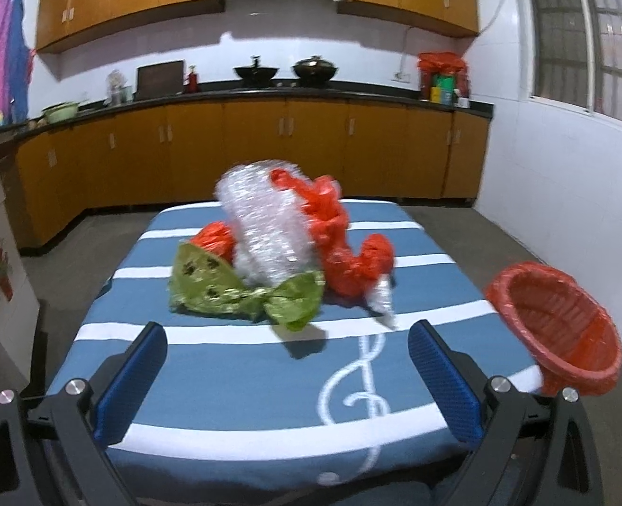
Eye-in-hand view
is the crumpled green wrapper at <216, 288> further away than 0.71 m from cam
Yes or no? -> no
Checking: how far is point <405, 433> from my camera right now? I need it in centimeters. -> 20.8 cm
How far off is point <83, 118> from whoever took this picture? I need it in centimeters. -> 134.1 cm
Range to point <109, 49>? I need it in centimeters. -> 151.4 cm
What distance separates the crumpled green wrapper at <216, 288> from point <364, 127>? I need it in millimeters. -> 1671 mm
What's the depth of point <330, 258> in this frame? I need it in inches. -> 13.5 in
